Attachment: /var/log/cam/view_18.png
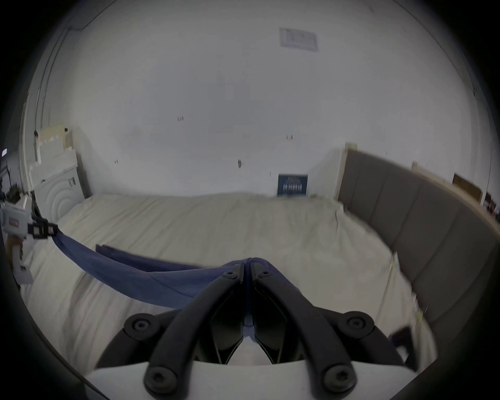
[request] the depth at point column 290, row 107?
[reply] Close to 0.657 m.
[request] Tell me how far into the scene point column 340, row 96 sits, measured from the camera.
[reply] Close to 0.595 m.
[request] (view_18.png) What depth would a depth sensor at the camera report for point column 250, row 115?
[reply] 0.691 m from the camera.
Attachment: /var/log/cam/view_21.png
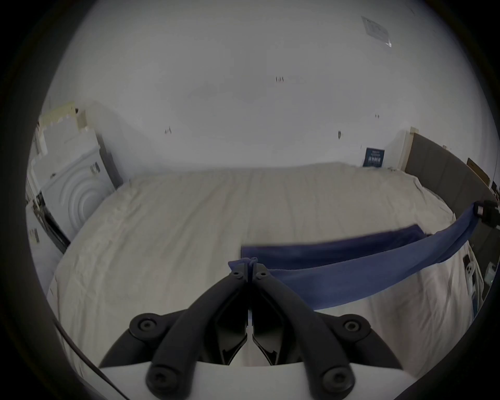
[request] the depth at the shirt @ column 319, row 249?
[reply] 0.322 m.
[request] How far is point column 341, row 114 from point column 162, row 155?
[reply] Straight line: 1.079 m.
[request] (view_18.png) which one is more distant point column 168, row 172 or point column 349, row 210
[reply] Point column 168, row 172, I'd say.
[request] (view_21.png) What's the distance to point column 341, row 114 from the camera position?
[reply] I'd estimate 0.609 m.
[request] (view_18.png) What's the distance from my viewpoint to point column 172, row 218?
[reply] I'd estimate 0.603 m.
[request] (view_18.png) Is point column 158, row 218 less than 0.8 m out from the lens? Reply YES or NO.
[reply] YES
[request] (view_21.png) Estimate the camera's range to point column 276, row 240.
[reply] It's 0.366 m away.
